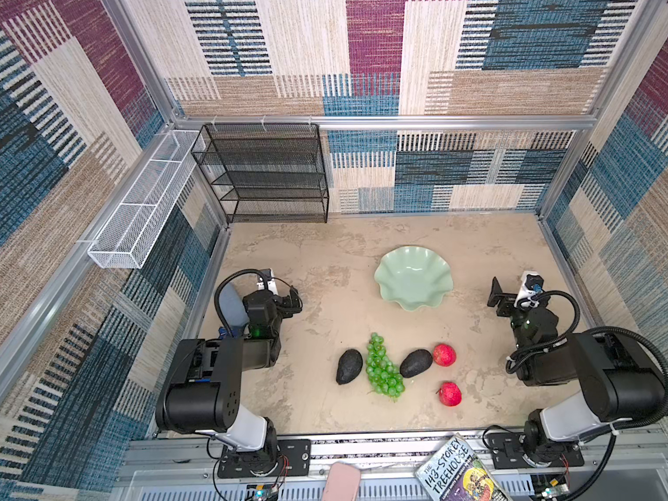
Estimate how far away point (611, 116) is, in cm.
91.7
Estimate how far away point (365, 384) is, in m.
0.85
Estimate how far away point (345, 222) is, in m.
1.22
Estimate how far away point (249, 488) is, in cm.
72.1
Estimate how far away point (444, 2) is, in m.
0.75
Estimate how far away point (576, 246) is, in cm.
108.4
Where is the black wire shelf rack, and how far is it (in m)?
(259, 172), 1.125 m
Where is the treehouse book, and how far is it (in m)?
(455, 472), 0.709 m
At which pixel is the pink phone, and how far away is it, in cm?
(343, 481), 70.1 cm
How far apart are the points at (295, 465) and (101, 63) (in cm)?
96.9
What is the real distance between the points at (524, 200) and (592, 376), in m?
0.88
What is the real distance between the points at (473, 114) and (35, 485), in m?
1.24
